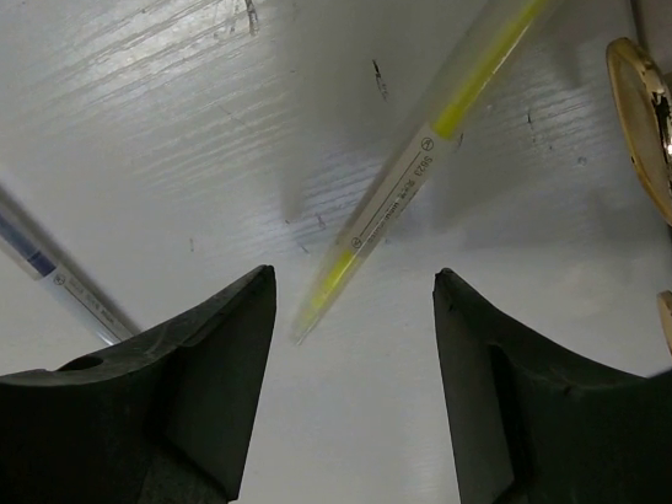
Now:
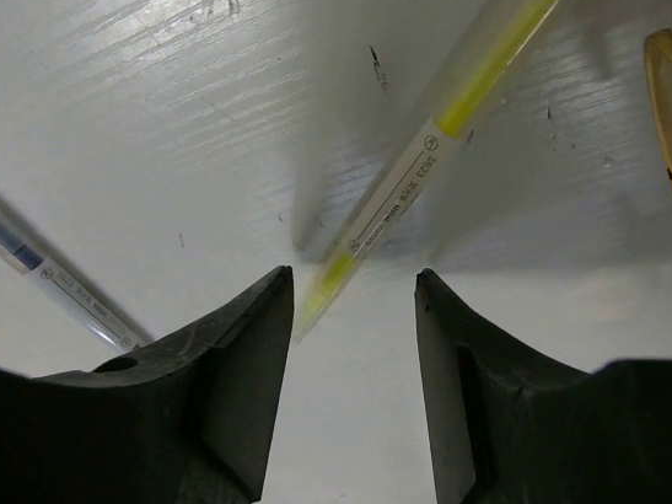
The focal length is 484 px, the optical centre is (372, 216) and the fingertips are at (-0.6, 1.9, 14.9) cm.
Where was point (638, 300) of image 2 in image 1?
[614, 291]
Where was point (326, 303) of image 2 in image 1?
[328, 302]
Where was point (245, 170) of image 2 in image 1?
[256, 174]
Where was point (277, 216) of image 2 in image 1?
[283, 219]
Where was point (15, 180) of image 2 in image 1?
[35, 188]
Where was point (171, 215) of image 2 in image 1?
[183, 220]
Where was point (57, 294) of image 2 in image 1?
[68, 300]
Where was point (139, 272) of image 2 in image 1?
[148, 277]
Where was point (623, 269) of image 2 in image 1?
[599, 262]
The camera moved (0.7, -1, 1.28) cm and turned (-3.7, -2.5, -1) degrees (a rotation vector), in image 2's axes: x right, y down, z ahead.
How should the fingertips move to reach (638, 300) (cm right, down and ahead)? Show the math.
Same point in image 1: (614, 291)
Lens distortion: small
With the camera's turn undone = (614, 291) rotated by (3.7, 2.5, 1) degrees = (638, 265)
Disparity in y = 265 - 300 = -35 px
Pixels from centre = 265 - 216 = 49 px
Depth = (focal length * move down - pixels from centre * move ahead) / disparity = (484 * (-1) - 49 * 1.28) / (-35) = (-484 - 62.72) / (-35) = -546.72 / (-35) = 15.6 cm
Right of the camera = (x - centre x) * depth / focal length = (638 - 372) * 15.6 / 484 = 8.6 cm
Down from the camera = (y - centre y) * depth / focal length = (300 - 216) * 15.6 / 484 = 2.7 cm
From the fingertips = (right, down, depth) - fingertips = (8.6, 2.7, 15.6) - (-0.6, 1.9, 14.9) = (9.2, 0.8, 0.7) cm
Between the fingers? no
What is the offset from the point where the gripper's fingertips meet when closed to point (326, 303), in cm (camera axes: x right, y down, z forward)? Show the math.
Same point in image 1: (328, 302)
Lens distortion: small
With the camera's turn undone = (328, 302) rotated by (3.7, 2.5, 1) degrees = (348, 269)
Disparity in y = 269 - 303 = -34 px
Pixels from centre = 269 - 216 = 53 px
Depth = (focal length * move down - pixels from centre * move ahead) / disparity = (484 * (-1) - 53 * 1.28) / (-34) = (-484 - 67.84) / (-34) = -551.84 / (-34) = 16.2 cm
Right of the camera = (x - centre x) * depth / focal length = (326 - 372) * 16.2 / 484 = -1.5 cm
Down from the camera = (y - centre y) * depth / focal length = (303 - 216) * 16.2 / 484 = 2.9 cm
From the fingertips = (right, down, depth) - fingertips = (-1.5, 2.9, 16.2) - (-0.6, 1.9, 14.9) = (-0.9, 1.0, 1.3) cm
Between the fingers? maybe
